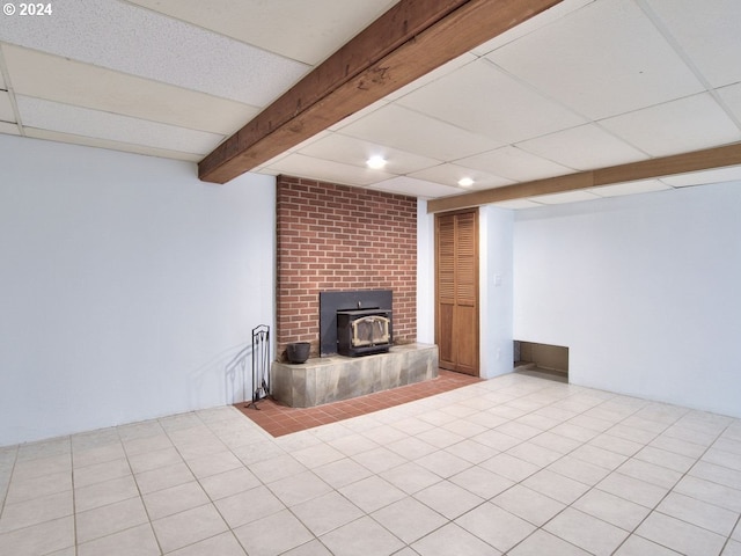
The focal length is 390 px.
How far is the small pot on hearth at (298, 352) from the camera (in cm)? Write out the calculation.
Edge pixels: (285, 352), (310, 352)
Physical size ≈ 27.4 cm
Size in the image = 310 - 285 = 25 px
Depth = focal length · physical size / size in the image = 390 · 27.4 / 25 = 427.4 cm
